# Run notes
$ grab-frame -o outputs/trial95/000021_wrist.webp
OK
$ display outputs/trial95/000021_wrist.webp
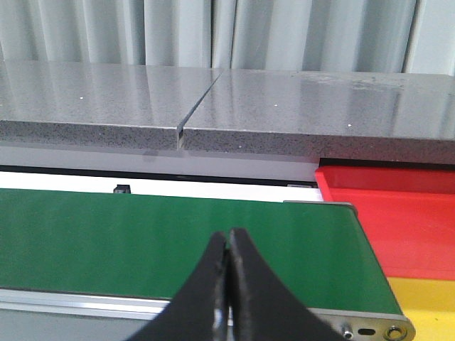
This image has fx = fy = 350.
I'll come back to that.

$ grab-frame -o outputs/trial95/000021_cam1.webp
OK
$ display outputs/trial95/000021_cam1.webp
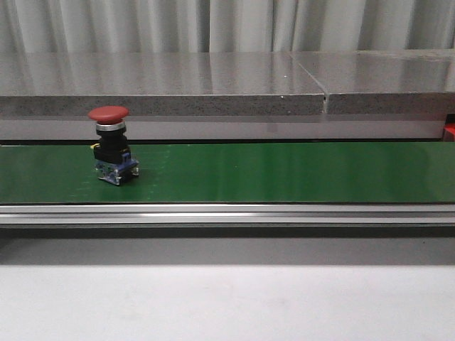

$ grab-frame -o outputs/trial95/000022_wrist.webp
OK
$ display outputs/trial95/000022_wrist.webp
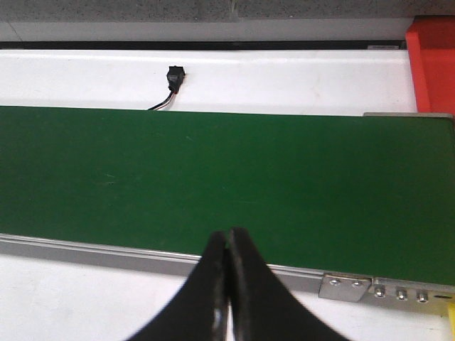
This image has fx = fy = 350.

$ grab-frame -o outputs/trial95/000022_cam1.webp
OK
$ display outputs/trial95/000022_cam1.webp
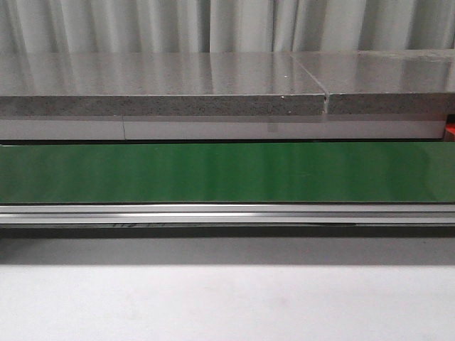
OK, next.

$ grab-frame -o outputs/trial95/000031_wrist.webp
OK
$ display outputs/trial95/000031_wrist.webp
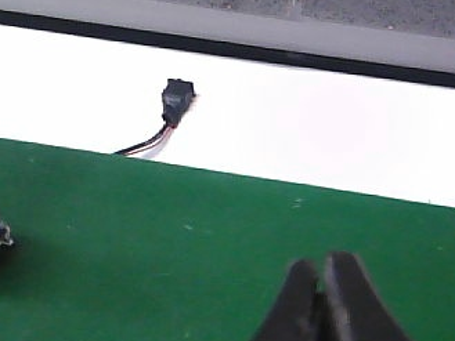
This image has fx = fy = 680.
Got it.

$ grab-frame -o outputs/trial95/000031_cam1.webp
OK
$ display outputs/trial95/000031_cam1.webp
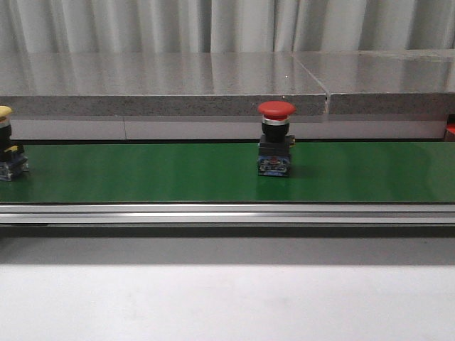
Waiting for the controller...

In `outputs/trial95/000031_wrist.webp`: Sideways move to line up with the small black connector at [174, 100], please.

112mm left

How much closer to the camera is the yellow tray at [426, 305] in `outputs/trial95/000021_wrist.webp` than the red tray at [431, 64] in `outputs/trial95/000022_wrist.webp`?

101mm

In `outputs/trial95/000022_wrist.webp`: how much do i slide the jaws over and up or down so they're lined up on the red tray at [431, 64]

250mm right, 31mm up

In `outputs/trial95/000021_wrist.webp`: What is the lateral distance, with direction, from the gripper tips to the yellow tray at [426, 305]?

188mm right

